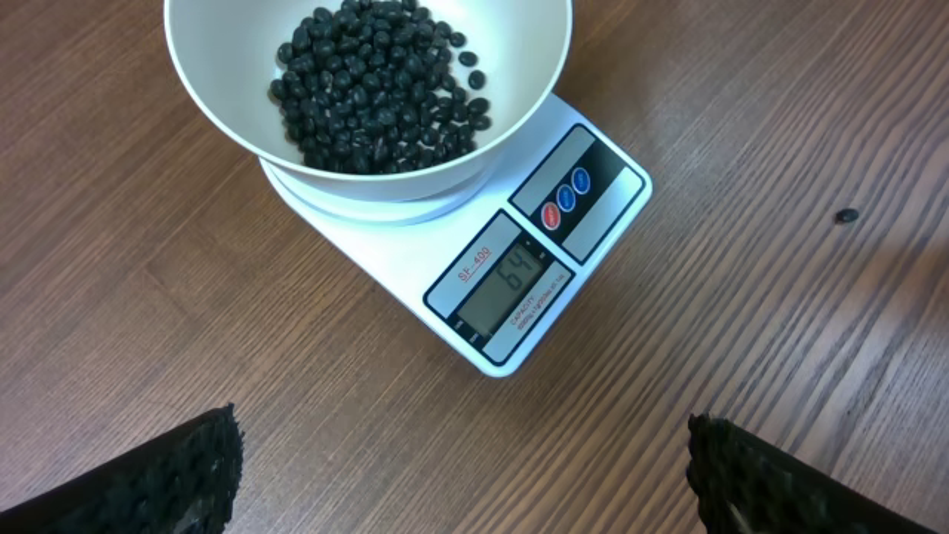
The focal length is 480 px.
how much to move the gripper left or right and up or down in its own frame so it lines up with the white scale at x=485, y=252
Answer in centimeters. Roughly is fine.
It's 1 cm to the right and 4 cm down.

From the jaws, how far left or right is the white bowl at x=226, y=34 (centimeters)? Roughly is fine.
Best guess: 12 cm to the left.

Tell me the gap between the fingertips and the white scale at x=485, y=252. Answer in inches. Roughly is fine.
I'd put it at 7 in.

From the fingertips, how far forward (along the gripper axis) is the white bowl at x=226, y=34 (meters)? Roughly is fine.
Approx. 0.18 m.

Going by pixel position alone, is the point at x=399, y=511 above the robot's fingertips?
No.

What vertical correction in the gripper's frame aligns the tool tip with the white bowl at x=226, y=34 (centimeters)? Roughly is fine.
In the end effector's frame, the vertical correction needed to align with the white bowl at x=226, y=34 is 7 cm up.

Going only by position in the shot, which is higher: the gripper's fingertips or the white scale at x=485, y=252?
In the shot, the white scale at x=485, y=252 appears higher than the gripper's fingertips.

